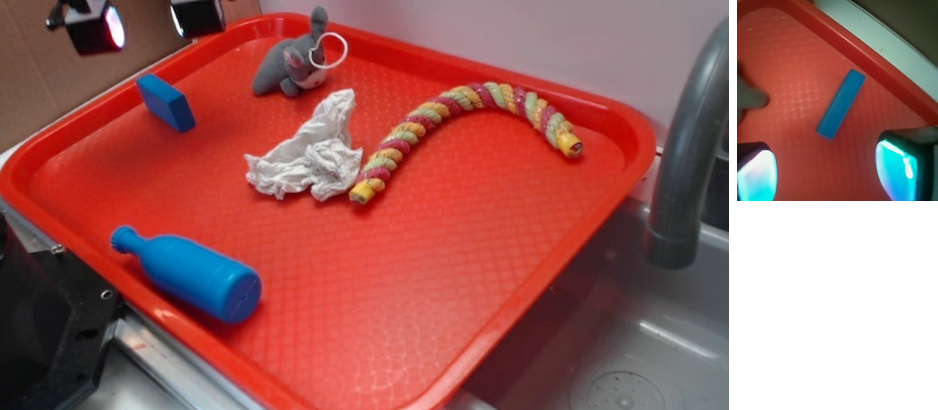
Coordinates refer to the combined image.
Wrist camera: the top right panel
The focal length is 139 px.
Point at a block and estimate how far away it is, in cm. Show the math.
Location: (841, 104)
Opposite edges: (823, 136), (858, 72)
Size in the image = √((858 − 823)² + (136 − 72)²) = 73 px
True size ≈ 7.4 cm
Distance = focal length × true size ÷ size in the image = 139 × 7.4 ÷ 73 = 14.1 cm
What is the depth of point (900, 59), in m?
0.15
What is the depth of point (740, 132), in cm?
13.5
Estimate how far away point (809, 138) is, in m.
0.14
